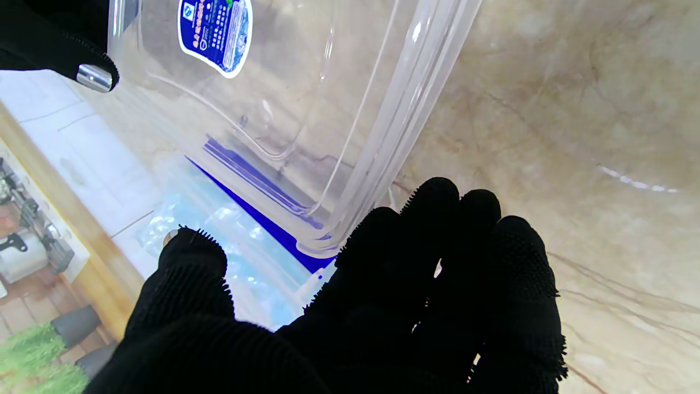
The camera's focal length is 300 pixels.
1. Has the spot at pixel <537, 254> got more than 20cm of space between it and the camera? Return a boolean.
False
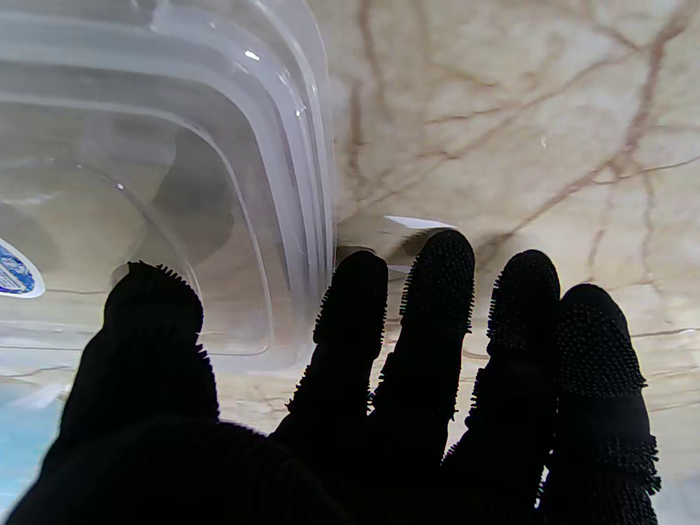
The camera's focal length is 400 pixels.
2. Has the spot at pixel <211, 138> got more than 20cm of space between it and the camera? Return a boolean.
False
